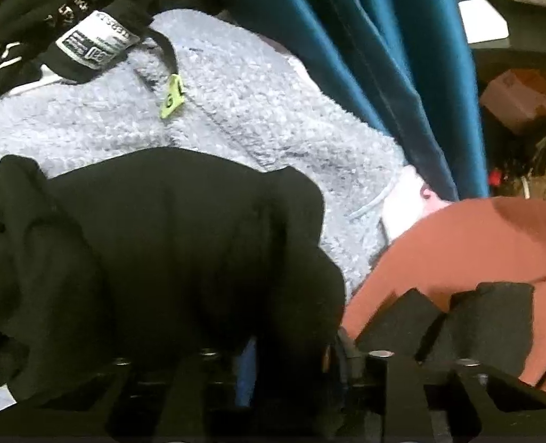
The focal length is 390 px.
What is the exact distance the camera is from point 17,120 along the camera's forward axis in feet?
0.74

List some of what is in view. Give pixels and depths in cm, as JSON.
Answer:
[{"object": "small lime tag", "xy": [172, 97], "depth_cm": 22.9}]

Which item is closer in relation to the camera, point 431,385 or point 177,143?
point 431,385

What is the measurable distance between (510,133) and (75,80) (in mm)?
702

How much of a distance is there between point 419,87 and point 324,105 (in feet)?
0.47

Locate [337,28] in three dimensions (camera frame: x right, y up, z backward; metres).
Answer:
(0.049, 0.153, -0.288)

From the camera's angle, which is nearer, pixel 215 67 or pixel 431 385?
pixel 431 385

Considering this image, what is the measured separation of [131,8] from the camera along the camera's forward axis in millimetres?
251

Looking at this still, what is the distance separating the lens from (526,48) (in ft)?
0.98

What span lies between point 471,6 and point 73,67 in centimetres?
39.8

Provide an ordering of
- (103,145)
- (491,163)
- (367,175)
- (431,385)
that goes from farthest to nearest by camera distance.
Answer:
(491,163)
(367,175)
(103,145)
(431,385)

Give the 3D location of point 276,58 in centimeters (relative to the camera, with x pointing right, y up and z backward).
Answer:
(0.1, 12.1, -28.1)

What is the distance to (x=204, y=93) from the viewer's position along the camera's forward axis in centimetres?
23.7

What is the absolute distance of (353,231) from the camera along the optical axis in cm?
25.7

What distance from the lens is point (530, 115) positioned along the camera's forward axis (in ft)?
2.02

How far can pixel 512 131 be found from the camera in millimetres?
640

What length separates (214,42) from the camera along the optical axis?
10.62 inches

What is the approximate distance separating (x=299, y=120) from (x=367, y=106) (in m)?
0.13
